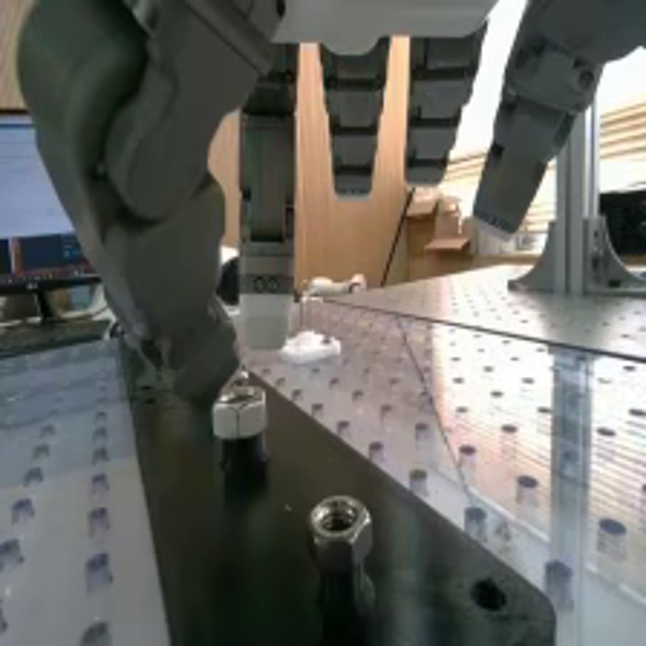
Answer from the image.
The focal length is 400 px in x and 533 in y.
quick q: the black bar at 295,506 under 5 cm from the cam? (Y/N)
N
Ranking pixel 543,546 and the larger nut at 240,413 by distance from the camera, which comes out farther?
larger nut at 240,413
Give me the depth of the smaller nut at 341,529. (Unit: centimeters) Number only.
8.6
